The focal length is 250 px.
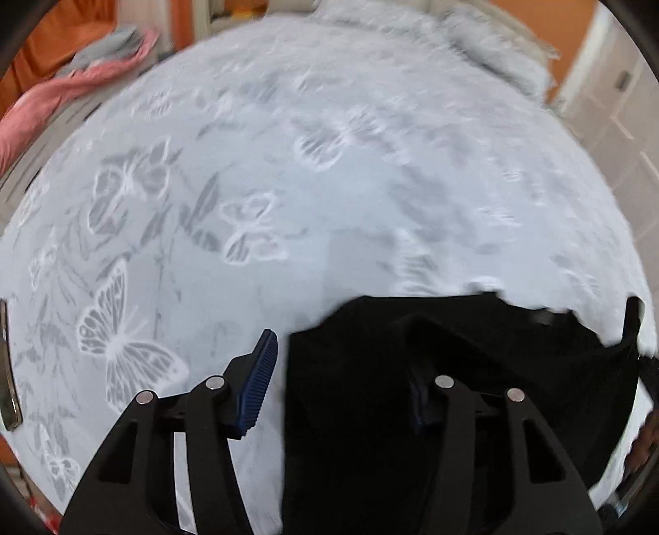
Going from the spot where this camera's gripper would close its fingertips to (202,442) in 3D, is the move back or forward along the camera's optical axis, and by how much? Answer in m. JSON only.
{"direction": "back", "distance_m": 0.082}

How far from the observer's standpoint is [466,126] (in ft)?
1.139

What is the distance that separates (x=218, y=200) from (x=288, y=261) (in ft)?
0.287

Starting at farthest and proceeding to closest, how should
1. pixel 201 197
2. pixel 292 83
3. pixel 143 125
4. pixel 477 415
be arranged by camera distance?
pixel 292 83 > pixel 143 125 > pixel 201 197 > pixel 477 415

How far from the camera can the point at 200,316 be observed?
15.6cm

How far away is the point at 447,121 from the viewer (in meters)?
0.339

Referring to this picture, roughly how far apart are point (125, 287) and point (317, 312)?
6.13 inches

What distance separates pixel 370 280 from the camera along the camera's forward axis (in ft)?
0.613

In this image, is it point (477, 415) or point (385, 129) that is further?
point (385, 129)

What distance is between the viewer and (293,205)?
208 millimetres

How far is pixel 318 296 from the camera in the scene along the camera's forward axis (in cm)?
17.5

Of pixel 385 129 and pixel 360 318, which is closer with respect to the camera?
pixel 360 318

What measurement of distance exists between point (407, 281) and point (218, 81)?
437 millimetres

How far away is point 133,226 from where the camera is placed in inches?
7.03

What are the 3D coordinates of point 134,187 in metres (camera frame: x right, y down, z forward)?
(-0.203, -0.085, 0.199)

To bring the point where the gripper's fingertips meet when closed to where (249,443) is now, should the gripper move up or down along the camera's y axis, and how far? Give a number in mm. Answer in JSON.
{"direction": "down", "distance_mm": 74}

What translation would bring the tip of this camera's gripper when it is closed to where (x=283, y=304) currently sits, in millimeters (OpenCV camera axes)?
(-30, -11, 39)

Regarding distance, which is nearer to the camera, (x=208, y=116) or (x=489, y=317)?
(x=489, y=317)

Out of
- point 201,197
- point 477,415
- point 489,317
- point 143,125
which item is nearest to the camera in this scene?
point 477,415

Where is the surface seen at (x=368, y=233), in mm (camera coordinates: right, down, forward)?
(33, -28, 206)

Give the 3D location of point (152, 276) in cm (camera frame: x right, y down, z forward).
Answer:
(-13.7, 0.6, 16.2)

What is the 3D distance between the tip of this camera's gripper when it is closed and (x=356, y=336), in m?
0.037

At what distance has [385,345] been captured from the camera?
0.155 m

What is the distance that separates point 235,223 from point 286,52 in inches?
20.70

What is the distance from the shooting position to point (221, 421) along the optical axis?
0.062 m

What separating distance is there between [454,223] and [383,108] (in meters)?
0.220

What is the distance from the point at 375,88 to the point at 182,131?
32.0cm
